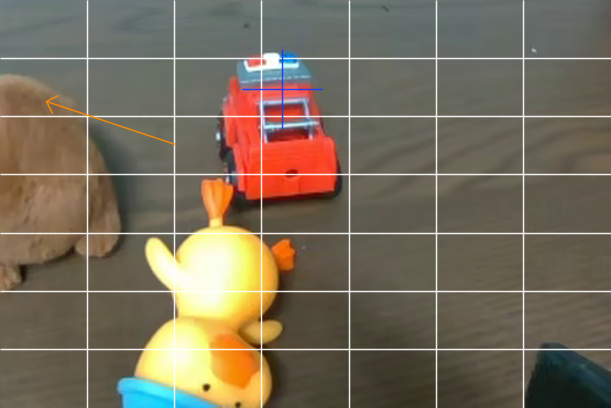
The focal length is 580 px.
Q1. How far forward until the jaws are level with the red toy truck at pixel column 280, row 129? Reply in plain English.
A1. Looks like 217mm.

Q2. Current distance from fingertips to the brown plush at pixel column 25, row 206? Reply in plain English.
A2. Close to 211mm.

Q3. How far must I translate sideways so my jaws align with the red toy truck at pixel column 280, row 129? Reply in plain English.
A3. Around 17mm to the right.

